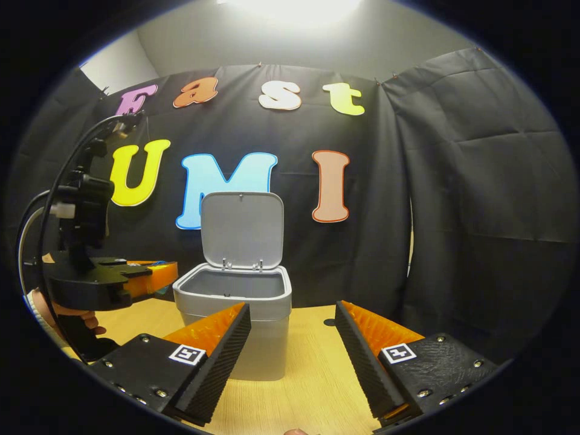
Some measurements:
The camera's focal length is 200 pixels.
Distance, point (415, 233) to point (270, 286) in m? A rough figure will do.
0.59 m

What's the z-distance of point (343, 132) from the camera in m? A rough figure will do.
0.71 m

Let me know the depth of point (402, 286). Measure in m. A rough figure will do.
0.68 m

Tell me the distance between the camera and point (270, 286). Measure in m. A rough figure will do.
0.43 m

depth of point (273, 345)
Measure in m. A rough figure will do.
0.24 m

How far does point (152, 210) lie from the point of view of this shot in m? A rough figure will do.
0.57 m

Which is closest to the camera between point (156, 322) and point (415, 233)?
Point (156, 322)

Calculate the distance from point (402, 286) to point (273, 345). Measure in m. A rough figure will do.
0.69 m

